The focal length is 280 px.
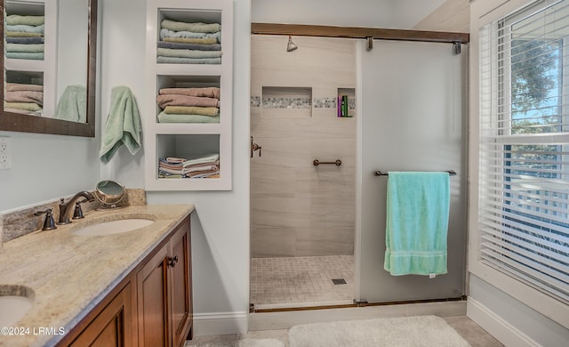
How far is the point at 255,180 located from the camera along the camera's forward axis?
3.01 meters

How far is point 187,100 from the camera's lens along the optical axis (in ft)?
5.63

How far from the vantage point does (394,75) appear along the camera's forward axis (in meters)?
2.00

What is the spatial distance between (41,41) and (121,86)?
51cm

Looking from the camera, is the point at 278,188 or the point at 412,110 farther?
the point at 278,188

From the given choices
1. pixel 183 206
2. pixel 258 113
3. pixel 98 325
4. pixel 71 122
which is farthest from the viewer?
pixel 258 113

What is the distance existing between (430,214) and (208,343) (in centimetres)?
168

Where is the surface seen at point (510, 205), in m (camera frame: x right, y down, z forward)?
(1.35, 0.19, 1.70)

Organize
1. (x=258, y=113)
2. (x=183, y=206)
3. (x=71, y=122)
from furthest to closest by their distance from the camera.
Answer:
(x=258, y=113) > (x=183, y=206) > (x=71, y=122)

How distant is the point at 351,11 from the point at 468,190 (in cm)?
215

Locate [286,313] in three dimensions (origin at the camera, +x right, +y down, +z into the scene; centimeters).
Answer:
(1, 94, 192)

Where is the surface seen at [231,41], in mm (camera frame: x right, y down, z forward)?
(-326, -813, 1751)

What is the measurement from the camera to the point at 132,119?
168 centimetres

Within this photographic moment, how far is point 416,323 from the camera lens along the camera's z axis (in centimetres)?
192

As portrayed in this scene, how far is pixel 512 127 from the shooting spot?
171 centimetres

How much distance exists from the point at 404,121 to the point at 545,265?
1125 mm

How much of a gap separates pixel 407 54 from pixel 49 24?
80.9 inches

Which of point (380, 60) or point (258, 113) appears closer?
point (380, 60)

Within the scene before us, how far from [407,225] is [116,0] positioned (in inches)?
92.3

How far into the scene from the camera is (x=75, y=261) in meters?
0.85

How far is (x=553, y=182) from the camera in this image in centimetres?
143

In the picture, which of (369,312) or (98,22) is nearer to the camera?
(98,22)

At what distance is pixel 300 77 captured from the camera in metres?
2.97
